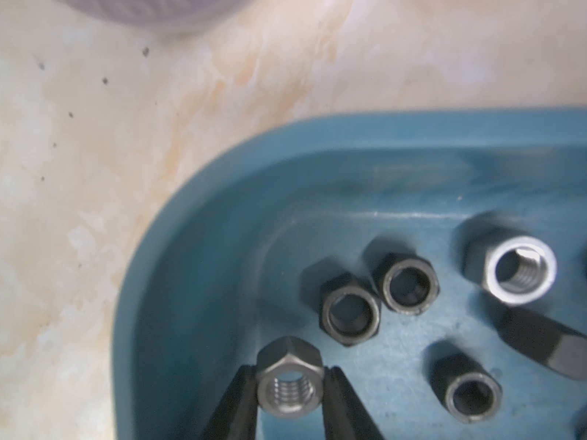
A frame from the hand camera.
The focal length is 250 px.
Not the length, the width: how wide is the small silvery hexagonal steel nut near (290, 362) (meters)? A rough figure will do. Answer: 0.02 meters
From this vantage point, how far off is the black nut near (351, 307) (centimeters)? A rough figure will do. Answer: 10 centimeters
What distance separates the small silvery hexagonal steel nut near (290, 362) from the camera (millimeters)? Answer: 83 millimeters
